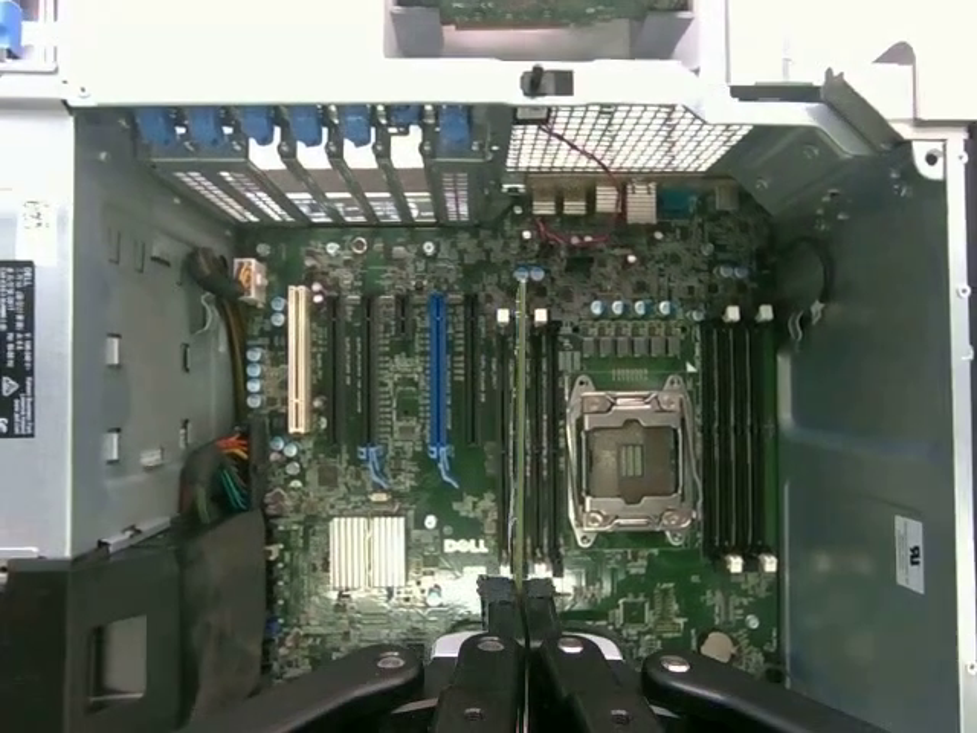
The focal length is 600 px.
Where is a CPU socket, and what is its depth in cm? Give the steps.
Location: (632, 472)
Edge pixels: (630, 393), (633, 531)
Size in pixels = √((633 − 630)² + (531 − 393)²) = 138 px
Actual size ≈ 8.3 cm
Depth = focal length × actual size ÷ size in pixels = 600 × 8.3 ÷ 138 = 36.1 cm
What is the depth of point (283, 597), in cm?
36.0
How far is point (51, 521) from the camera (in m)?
0.21
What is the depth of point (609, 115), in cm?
26.2
